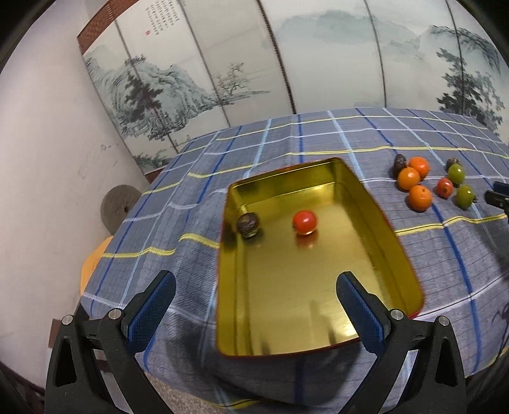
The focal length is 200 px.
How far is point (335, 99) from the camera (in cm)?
78.3
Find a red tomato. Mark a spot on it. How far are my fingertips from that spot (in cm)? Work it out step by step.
Where the fingertips would meet: at (254, 266), depth ≈ 13.1 cm
Red tomato: at (304, 220), depth ≈ 22.9 cm
Ahead = object depth - fingertip depth = 22.9 - 13.1 = 9.8 cm
Right of the fingertips ≈ 6.0 cm
Down from the fingertips ≈ -2.9 cm
Total distance = √(ahead² + right² + down²) = √(9.8² + 6.0² + (-2.9)²) = 11.9 cm
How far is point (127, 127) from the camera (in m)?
1.275
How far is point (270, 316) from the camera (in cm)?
18.4
